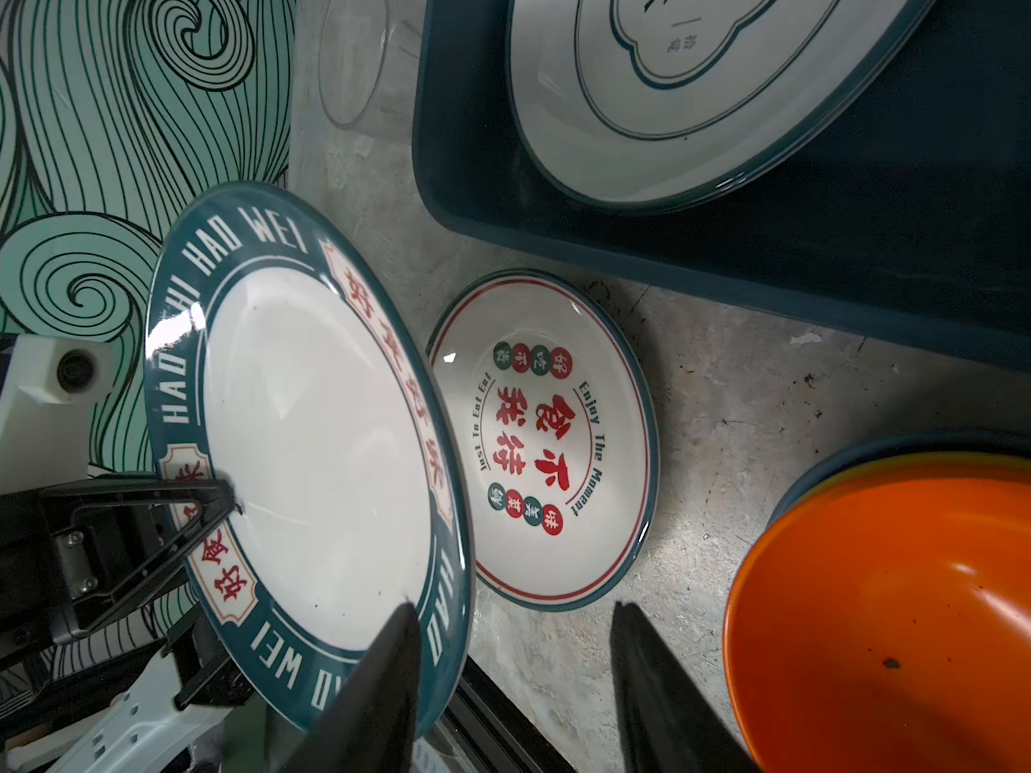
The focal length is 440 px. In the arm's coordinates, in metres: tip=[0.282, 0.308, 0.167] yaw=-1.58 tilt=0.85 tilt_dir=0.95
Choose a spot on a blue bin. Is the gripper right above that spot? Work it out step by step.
Blue bin: pixel (931, 232)
Spot straight below the gripper: (736, 483)
Error right in the picture ≈ 0.067 m
Error up in the picture ≈ 0.099 m
Picture right, in the arm's axes = (cos(yaw), sin(yaw)) = (cos(-1.58), sin(-1.58)) = (-0.009, -1.000)
Picture up, in the arm's axes = (-sin(yaw), cos(yaw)) = (1.000, -0.009)
Move = error right · picture right + error up · picture up = 0.067 · (-0.009, -1.000) + 0.099 · (1.000, -0.009) = (0.098, -0.068) m
New position = tip + move = (0.282, 0.308) + (0.098, -0.068) = (0.380, 0.240) m
Distance to move = √(0.098² + (-0.068)²) = 0.119 m
Lined up (within 0.02 m)? 0.119 ≥ 0.02, so no
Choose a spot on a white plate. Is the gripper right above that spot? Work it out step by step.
White plate: pixel (533, 360)
Spot straight below the gripper: (736, 483)
Error right in the picture ≈ -0.121 m
Error up in the picture ≈ 0.058 m
Picture right, in the arm's axes = (cos(yaw), sin(yaw)) = (cos(-1.58), sin(-1.58)) = (-0.009, -1.000)
Picture up, in the arm's axes = (-sin(yaw), cos(yaw)) = (1.000, -0.009)
Move = error right · picture right + error up · picture up = -0.121 · (-0.009, -1.000) + 0.058 · (1.000, -0.009) = (0.059, 0.120) m
New position = tip + move = (0.282, 0.308) + (0.059, 0.120) = (0.341, 0.428) m
Distance to move = √(0.059² + 0.120²) = 0.134 m
Lined up (within 0.02 m)? 0.134 ≥ 0.02, so no
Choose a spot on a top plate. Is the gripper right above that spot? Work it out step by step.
Top plate: pixel (672, 92)
Spot straight below the gripper: (736, 483)
Error right in the picture ≈ -0.020 m
Error up in the picture ≈ 0.172 m
Picture right, in the arm's axes = (cos(yaw), sin(yaw)) = (cos(-1.58), sin(-1.58)) = (-0.009, -1.000)
Picture up, in the arm's axes = (-sin(yaw), cos(yaw)) = (1.000, -0.009)
Move = error right · picture right + error up · picture up = -0.020 · (-0.009, -1.000) + 0.172 · (1.000, -0.009) = (0.172, 0.018) m
New position = tip + move = (0.282, 0.308) + (0.172, 0.018) = (0.454, 0.326) m
Distance to move = √(0.172² + 0.018²) = 0.173 m
Lined up (within 0.02 m)? 0.173 ≥ 0.02, so no
